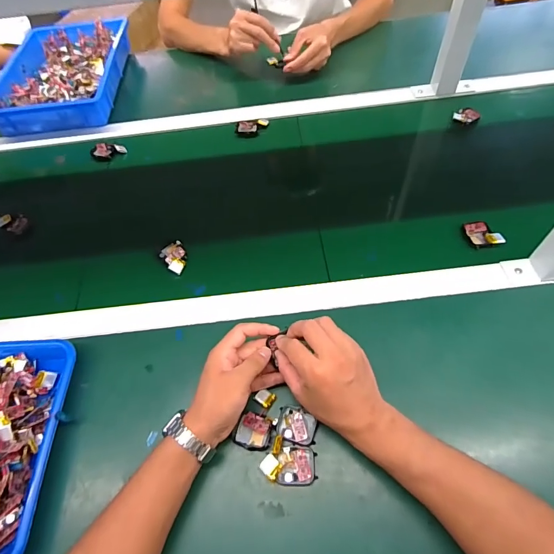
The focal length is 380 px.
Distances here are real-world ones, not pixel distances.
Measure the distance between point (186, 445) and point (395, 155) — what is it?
37.75 inches

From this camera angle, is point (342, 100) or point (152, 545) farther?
point (342, 100)

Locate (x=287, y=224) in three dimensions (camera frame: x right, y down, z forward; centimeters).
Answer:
(3.2, -16.6, 119.1)

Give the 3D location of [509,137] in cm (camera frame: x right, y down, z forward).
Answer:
(43.1, -25.9, 69.5)

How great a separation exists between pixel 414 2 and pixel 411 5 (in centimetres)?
1.8

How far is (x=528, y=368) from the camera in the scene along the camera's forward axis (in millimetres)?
445

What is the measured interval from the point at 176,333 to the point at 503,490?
1.292 ft

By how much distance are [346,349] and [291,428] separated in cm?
12.2

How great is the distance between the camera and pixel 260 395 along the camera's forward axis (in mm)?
448

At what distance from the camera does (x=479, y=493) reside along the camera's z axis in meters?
0.328

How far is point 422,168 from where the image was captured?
0.850 metres

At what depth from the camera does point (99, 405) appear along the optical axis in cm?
45.8

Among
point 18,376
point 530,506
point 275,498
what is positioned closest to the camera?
point 530,506

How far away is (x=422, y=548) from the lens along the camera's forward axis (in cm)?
35.8

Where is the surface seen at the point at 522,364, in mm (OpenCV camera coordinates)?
(293, 105, 447)

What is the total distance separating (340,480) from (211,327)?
0.246 m

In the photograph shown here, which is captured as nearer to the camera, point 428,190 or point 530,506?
point 530,506

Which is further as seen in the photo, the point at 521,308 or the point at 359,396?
the point at 521,308

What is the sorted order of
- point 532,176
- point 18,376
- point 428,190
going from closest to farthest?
point 18,376 < point 532,176 < point 428,190

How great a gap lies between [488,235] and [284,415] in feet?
1.259

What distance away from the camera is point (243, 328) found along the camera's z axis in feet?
1.401

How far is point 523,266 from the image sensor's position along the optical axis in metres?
0.518

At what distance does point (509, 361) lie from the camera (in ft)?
1.481
